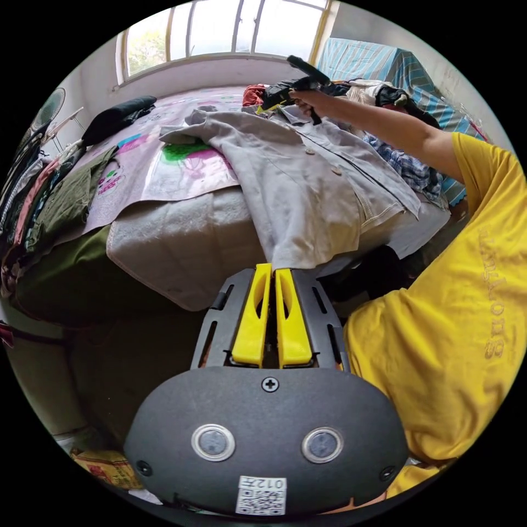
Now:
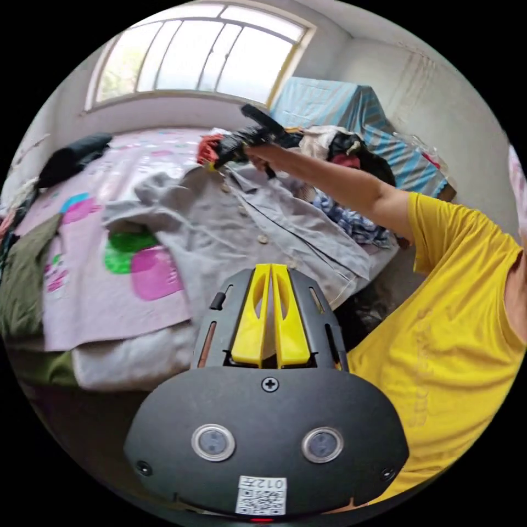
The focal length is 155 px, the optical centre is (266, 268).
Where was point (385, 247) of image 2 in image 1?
[436, 204]
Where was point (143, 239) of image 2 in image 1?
[196, 147]
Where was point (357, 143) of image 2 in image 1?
[403, 95]
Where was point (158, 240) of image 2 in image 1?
[211, 145]
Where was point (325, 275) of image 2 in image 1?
[371, 190]
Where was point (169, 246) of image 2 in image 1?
[221, 145]
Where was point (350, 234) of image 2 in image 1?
[399, 174]
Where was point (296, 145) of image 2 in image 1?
[343, 94]
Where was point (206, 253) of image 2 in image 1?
[255, 150]
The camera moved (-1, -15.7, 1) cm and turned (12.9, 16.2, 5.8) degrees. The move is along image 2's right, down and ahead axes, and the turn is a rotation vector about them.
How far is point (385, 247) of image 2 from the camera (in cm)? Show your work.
Match in image 1: (436, 204)
Lens distortion: too large to triangulate
Estimated depth ≈ 73.1 cm
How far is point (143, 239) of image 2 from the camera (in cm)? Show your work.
Match in image 1: (196, 147)
Lens distortion: too large to triangulate
Estimated depth ≈ 28.4 cm
